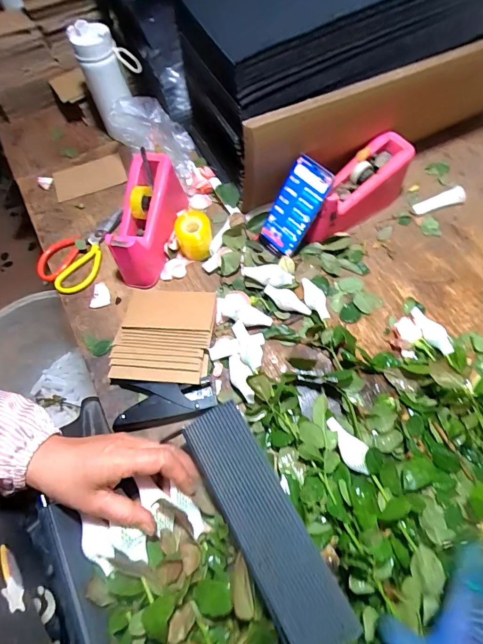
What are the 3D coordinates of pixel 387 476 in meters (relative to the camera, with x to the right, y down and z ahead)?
(0.190, 0.201, 0.479)

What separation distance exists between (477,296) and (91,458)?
0.622 metres

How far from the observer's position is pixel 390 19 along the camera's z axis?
575 mm

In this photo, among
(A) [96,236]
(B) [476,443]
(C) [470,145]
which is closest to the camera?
(B) [476,443]

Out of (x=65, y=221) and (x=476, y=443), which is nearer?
(x=476, y=443)

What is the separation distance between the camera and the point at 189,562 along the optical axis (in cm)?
35.5

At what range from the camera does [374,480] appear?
47.1cm

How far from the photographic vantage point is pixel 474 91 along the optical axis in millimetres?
681

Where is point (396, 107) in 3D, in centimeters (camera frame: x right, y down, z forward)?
(24.9, -34.6, 59.5)

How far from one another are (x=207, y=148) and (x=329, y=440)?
2.125 ft

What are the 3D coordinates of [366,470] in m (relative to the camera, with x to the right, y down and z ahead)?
(0.162, 0.193, 0.478)

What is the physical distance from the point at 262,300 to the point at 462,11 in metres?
0.599

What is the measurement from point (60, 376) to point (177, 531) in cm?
117.7

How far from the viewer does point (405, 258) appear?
2.116 ft

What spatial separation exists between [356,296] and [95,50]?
657mm

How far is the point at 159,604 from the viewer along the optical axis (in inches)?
13.06

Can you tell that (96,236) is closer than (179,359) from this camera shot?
No

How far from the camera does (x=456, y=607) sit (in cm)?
33.4

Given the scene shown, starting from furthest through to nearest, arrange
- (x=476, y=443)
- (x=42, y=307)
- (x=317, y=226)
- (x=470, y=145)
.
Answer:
(x=42, y=307) > (x=470, y=145) > (x=317, y=226) > (x=476, y=443)

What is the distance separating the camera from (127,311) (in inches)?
24.69

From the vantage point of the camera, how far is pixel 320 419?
47.4cm

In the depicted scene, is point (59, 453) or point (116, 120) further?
point (116, 120)

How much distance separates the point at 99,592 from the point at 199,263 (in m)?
0.480
